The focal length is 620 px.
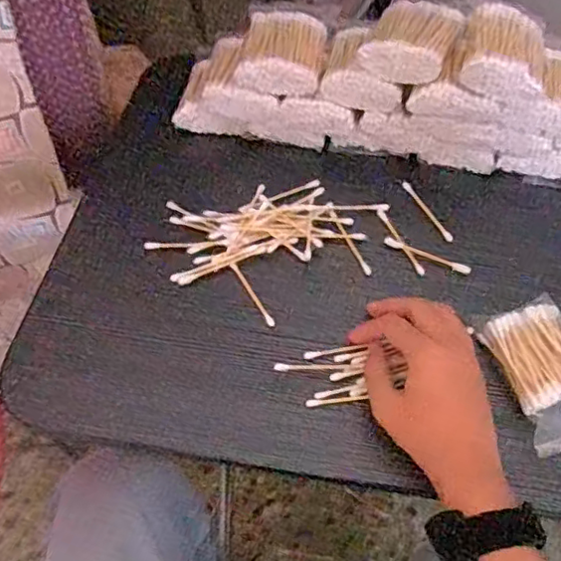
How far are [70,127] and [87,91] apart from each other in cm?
3.6

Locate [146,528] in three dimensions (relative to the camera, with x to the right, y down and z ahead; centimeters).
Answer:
(-10.7, 20.1, 49.6)

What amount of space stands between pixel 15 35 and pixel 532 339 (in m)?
0.443

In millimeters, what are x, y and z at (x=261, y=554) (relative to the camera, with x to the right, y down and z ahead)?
(-26, 372, 814)

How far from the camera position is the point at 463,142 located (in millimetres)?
502

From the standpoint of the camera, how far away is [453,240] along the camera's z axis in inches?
19.33

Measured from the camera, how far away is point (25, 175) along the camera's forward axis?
1.936 ft

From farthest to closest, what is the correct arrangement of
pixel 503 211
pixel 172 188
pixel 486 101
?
pixel 172 188 → pixel 503 211 → pixel 486 101

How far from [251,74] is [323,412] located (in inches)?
10.59

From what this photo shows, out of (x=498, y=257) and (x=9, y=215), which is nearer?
(x=498, y=257)

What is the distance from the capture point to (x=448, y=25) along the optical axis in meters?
0.473

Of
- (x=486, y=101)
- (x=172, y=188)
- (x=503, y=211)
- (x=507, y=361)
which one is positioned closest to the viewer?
(x=507, y=361)

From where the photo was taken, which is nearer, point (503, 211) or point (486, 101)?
point (486, 101)

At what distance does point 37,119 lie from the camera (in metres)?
0.557

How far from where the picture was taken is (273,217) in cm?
49.6

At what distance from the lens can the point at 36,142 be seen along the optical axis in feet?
1.880

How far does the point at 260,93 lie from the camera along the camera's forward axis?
511 mm

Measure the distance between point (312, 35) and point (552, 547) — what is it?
2.351ft

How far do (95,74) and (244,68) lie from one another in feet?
0.488

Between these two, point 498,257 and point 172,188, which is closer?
point 498,257

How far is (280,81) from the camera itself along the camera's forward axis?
0.501 m

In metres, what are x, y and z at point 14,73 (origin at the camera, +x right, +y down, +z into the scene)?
(-0.206, -0.160, 0.522)

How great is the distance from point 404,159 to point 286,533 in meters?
0.548
